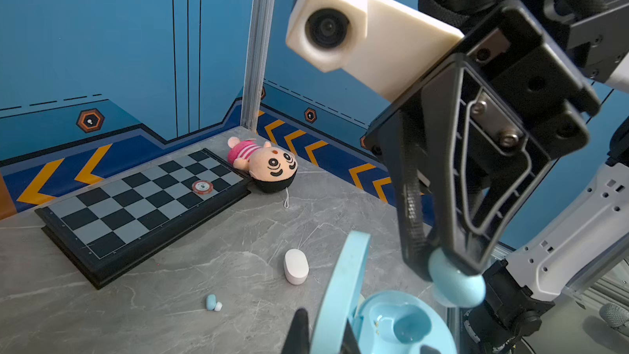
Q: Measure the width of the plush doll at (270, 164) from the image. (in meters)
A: 0.096 m
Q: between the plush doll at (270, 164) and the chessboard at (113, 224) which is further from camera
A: The plush doll
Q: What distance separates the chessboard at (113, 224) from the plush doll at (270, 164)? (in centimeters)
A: 29.7 cm
